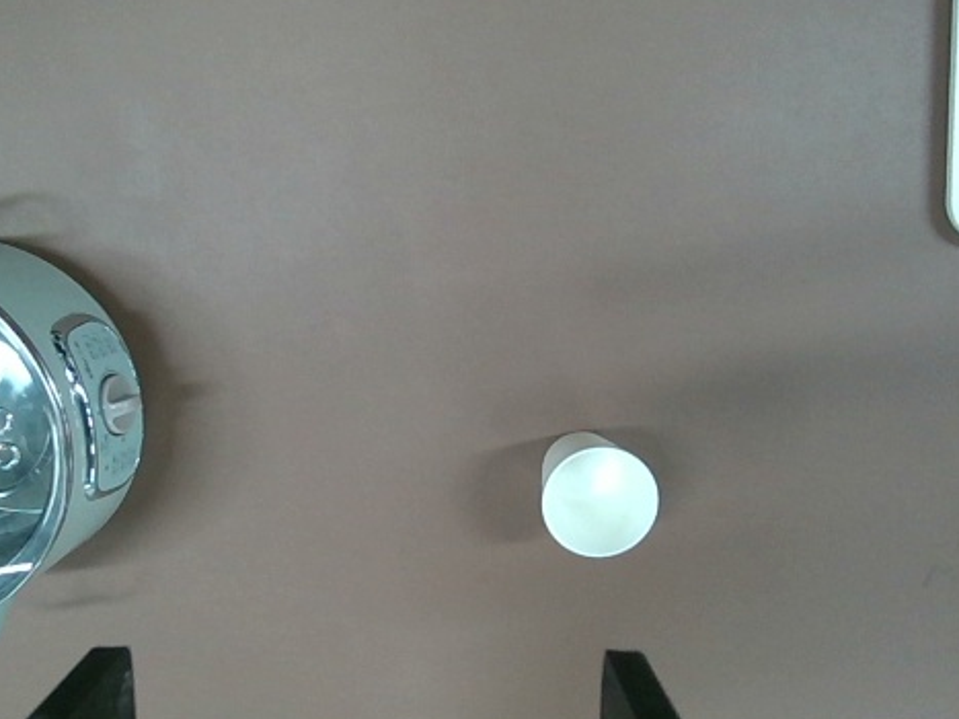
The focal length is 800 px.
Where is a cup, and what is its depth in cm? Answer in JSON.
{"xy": [600, 492], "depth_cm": 51.8}
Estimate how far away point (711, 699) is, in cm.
64.6
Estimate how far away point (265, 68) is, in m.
0.562
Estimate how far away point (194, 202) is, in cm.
58.2
